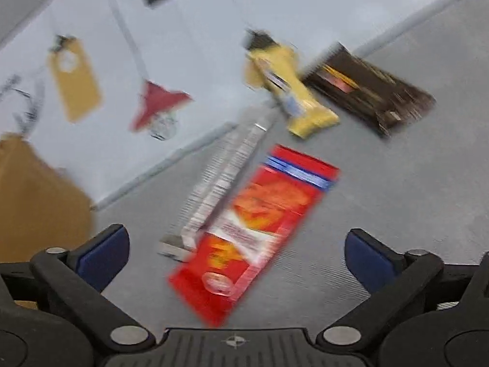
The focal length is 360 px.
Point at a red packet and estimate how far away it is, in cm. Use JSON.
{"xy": [254, 232], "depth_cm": 24.7}
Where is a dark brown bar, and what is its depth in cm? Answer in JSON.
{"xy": [373, 92], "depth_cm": 26.6}
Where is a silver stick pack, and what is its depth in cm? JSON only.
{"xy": [223, 179], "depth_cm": 30.2}
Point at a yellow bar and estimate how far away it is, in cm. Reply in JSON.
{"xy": [291, 90], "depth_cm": 30.6}
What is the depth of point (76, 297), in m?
0.07
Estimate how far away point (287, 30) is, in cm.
37.5
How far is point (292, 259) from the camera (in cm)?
22.5
